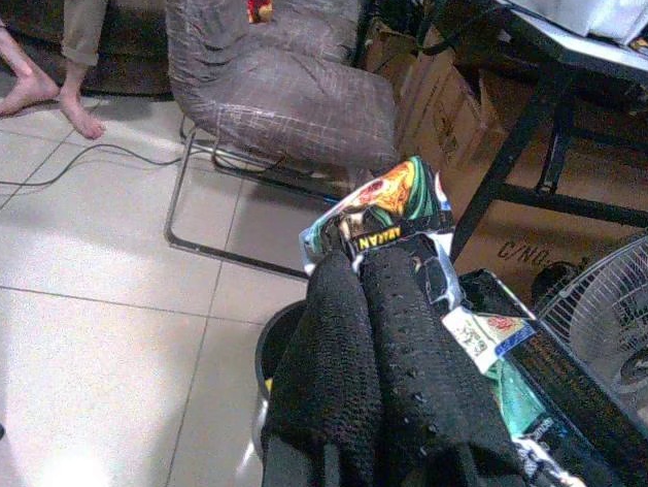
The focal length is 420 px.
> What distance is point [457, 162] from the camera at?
33.9 in from the camera.
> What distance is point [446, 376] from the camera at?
2.3 in from the camera.
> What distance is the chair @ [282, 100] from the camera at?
34.3 in from the camera.
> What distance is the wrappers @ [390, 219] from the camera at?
4.4 in from the camera.
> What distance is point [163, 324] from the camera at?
36.4 in from the camera.
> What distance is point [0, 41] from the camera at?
48.3 in from the camera.
